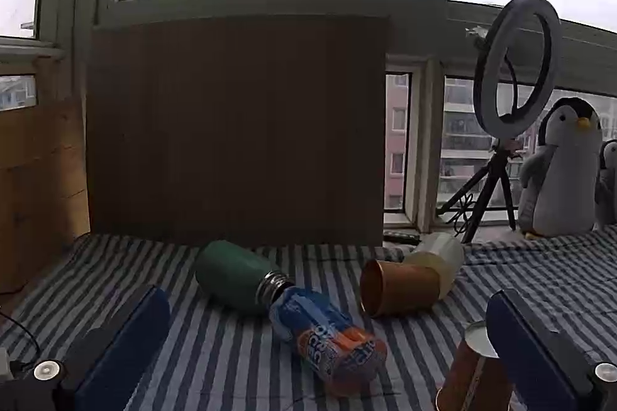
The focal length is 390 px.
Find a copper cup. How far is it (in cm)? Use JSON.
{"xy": [390, 288], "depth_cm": 42.8}
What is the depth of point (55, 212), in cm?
57.2
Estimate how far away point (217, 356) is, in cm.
36.3
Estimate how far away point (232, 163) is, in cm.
64.1
